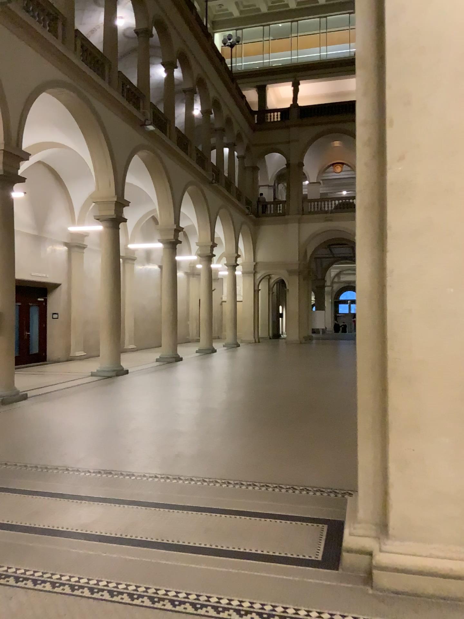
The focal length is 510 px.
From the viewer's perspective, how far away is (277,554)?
3389 millimetres

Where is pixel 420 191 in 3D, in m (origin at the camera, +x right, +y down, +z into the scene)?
(1.11, -0.65, 3.01)

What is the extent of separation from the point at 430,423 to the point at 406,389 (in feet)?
0.75

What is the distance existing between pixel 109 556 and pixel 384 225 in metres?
2.76

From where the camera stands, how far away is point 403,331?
10.1ft

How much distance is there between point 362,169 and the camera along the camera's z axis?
3.25 meters

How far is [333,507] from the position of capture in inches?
164

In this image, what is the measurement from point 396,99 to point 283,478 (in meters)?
3.38

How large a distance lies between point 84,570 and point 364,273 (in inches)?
100

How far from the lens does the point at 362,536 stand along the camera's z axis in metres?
3.16

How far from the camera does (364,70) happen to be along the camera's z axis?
3.29m

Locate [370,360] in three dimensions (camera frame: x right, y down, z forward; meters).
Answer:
(0.87, 0.36, 3.24)

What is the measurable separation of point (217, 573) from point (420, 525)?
1.25m

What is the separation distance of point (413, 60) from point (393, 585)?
307cm

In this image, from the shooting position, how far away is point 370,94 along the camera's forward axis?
3.26 metres

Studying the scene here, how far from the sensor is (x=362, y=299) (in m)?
3.29

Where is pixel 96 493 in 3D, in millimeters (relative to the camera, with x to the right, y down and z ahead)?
(-1179, 1672, 4512)

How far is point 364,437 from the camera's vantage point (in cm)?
322
